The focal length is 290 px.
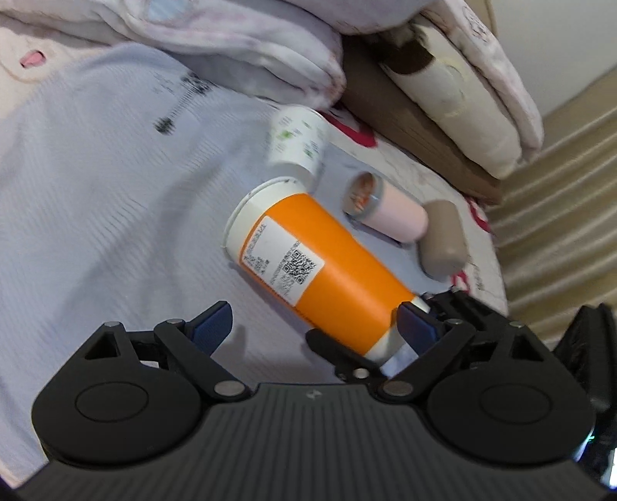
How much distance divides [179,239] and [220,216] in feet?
0.152

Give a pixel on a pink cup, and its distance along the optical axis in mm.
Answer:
[390, 214], 335 mm

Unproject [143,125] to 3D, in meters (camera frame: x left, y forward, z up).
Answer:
(0.164, 0.231, 0.109)

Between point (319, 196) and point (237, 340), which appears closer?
point (237, 340)

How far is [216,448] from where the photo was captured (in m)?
0.039

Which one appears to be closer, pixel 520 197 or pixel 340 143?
pixel 340 143

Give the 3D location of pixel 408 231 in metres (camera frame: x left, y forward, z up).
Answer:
(-0.128, 0.363, 0.008)

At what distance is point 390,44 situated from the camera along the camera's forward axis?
42.8 centimetres

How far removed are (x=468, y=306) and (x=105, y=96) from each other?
1.241 feet

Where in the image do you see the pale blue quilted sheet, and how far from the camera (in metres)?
(96, 185), 0.181 metres

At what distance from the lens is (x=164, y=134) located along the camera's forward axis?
0.242 m

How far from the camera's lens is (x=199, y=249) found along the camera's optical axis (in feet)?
0.725

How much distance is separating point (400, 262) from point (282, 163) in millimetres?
219

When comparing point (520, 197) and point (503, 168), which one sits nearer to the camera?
point (503, 168)

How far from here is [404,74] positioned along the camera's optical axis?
1.431 ft

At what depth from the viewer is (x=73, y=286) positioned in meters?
0.143

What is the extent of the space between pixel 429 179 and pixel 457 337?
24.23 inches

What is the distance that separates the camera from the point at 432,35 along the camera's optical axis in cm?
38.2

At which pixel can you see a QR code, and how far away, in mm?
[300, 266], 157 mm

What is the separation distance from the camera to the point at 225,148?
28.1 cm

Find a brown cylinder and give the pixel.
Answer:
(442, 239)
